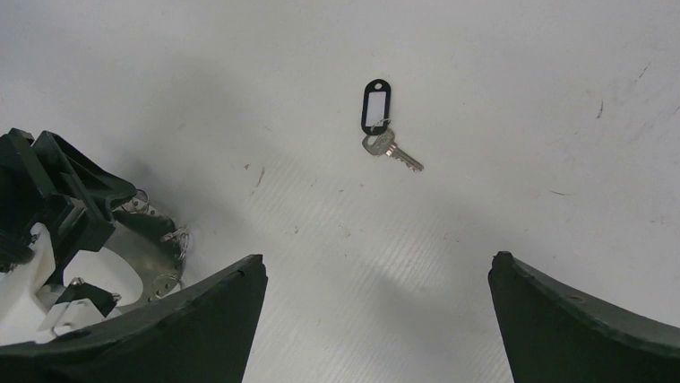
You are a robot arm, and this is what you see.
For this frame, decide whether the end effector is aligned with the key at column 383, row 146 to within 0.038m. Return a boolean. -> False
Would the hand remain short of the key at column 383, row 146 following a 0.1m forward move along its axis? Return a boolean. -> True
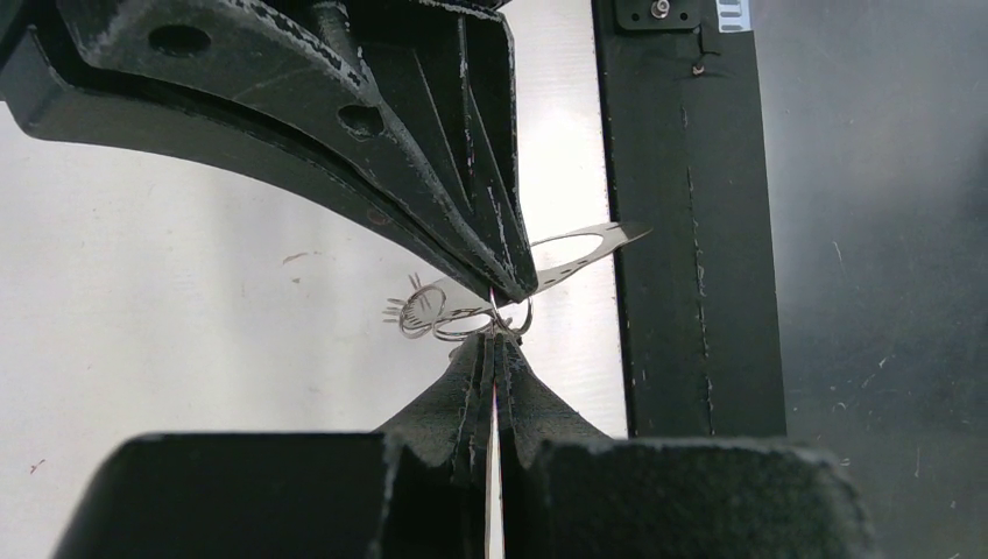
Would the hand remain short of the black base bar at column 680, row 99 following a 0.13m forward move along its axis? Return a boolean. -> True
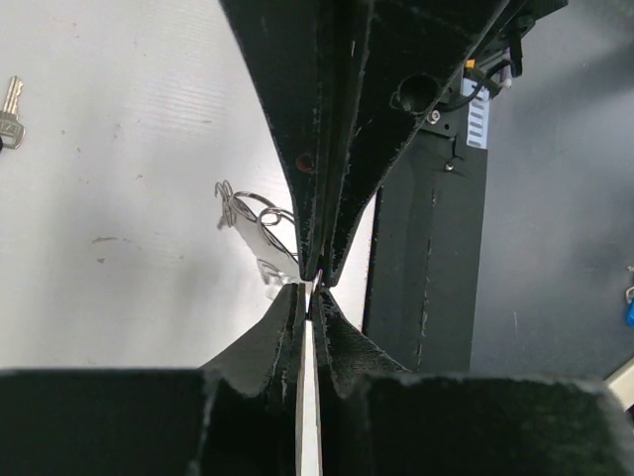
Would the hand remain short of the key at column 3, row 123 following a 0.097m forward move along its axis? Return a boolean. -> True
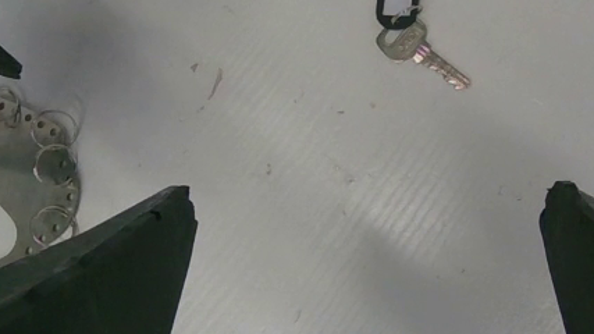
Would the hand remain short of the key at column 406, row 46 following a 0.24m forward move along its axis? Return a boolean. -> False
